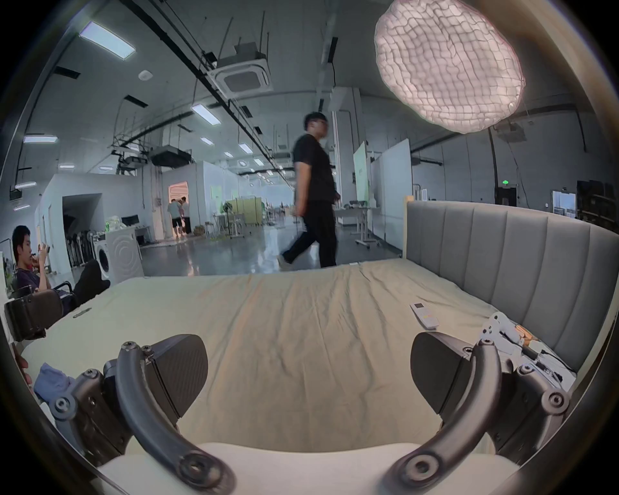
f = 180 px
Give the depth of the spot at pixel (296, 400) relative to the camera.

Roughly 275 millimetres.

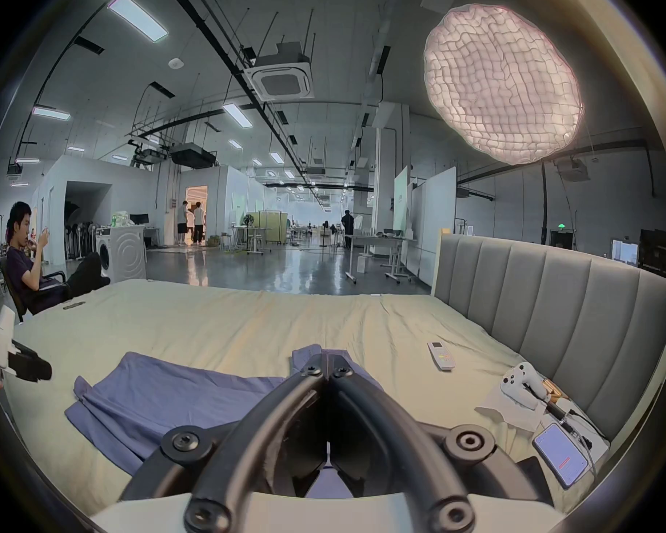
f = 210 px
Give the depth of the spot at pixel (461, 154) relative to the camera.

Roughly 6059 millimetres.

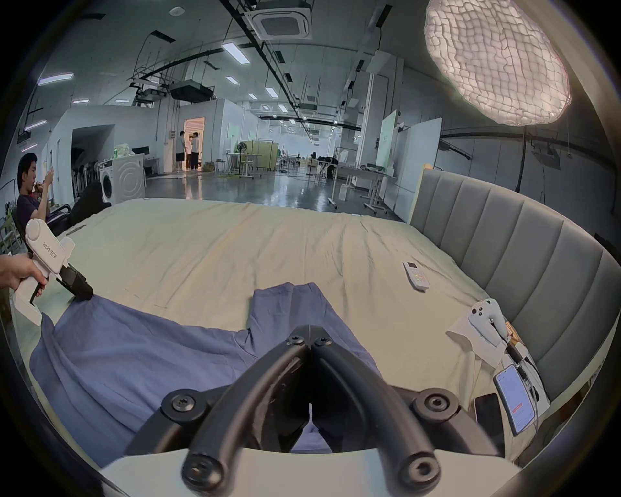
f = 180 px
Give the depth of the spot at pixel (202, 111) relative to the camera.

Roughly 4801 millimetres.

